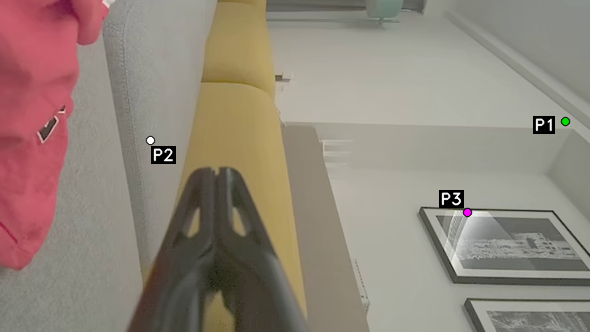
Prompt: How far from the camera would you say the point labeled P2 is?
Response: Around 0.7 m

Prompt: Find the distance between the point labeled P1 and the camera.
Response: Around 2.4 m

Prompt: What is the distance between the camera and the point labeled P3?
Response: Around 2.1 m

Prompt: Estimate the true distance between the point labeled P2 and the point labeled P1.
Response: Around 2.4 m

